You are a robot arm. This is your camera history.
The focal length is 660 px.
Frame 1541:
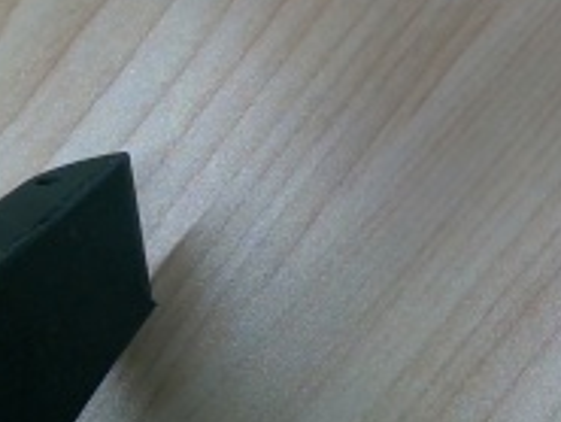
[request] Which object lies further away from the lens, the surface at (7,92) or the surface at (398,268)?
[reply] The surface at (7,92)
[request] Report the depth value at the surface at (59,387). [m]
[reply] 0.077 metres
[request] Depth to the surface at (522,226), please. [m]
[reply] 0.095 metres
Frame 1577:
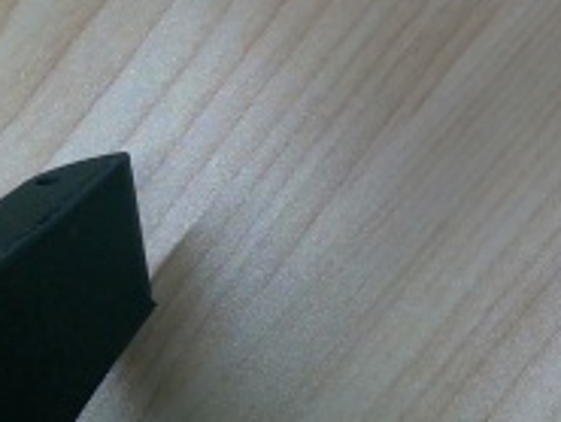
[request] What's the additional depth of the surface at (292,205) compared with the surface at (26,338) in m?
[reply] 0.031 metres
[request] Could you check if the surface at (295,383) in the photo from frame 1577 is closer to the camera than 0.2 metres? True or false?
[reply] True
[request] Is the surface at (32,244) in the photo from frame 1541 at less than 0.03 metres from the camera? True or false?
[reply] False
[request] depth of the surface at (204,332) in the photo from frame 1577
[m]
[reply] 0.098 metres
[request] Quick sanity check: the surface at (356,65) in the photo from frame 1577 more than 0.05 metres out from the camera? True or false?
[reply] True
